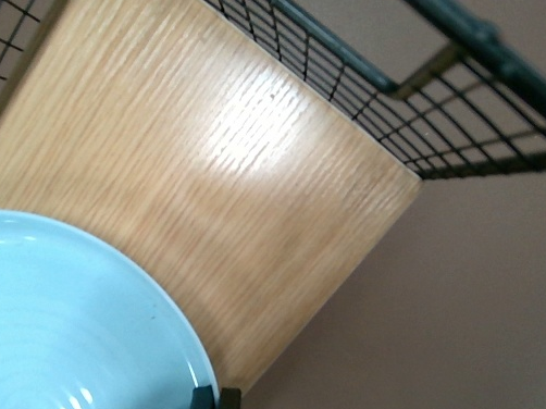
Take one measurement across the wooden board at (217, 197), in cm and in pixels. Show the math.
True size ≈ 14.2 cm
Edges: (26, 75), (344, 278)
Apparent size = √((344 - 26)² + (278 - 75)²) = 377 px
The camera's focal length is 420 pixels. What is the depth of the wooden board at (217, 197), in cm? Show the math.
Depth = focal length × true size / apparent size = 420 × 14.2 / 377 = 15.8 cm
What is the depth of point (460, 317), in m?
0.33
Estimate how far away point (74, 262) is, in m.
0.16
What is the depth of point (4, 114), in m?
0.16
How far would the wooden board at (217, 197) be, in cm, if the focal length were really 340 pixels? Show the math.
Depth = focal length × true size / apparent size = 340 × 14.2 / 377 = 12.8 cm
